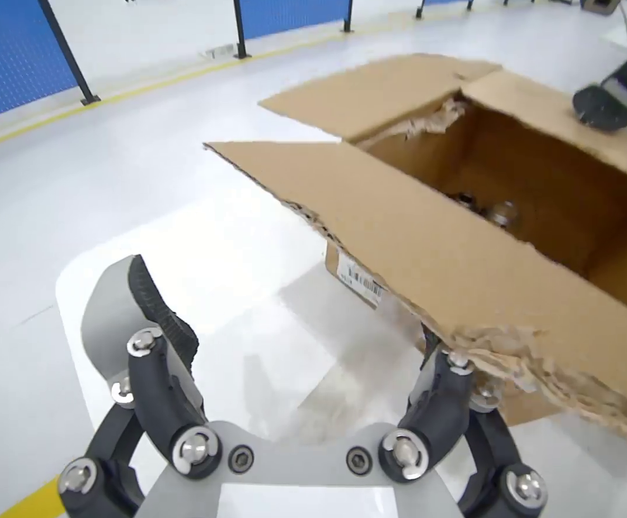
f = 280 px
Q1. What's the distance from my viewpoint to the spot at 176,88?
A1. Approximately 220 cm.

Q2. For this image, determine the depth of the spot at 547,166.
A2. Approximately 37 cm.

Q3. Could you figure out which of the spot at 582,38 and the spot at 199,86 is farther away?
A3. The spot at 582,38.

